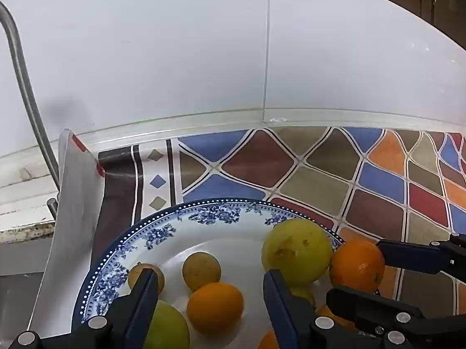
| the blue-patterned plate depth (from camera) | 0.212 m |
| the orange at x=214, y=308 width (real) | 0.034 m |
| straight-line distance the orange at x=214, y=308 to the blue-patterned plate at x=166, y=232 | 0.091 m |
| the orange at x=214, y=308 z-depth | 0.139 m |
